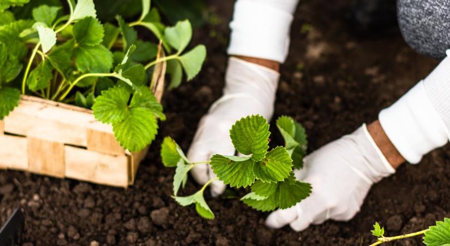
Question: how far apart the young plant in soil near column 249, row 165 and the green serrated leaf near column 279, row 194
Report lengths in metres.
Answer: Around 0.08 meters

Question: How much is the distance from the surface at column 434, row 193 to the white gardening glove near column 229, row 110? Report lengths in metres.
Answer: Around 0.34 meters

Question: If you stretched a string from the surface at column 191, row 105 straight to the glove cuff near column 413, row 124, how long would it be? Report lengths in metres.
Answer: Around 0.40 meters

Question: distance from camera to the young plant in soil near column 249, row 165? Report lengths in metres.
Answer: Around 1.08 meters

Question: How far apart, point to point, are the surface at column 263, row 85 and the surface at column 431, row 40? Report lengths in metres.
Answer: Around 0.29 meters

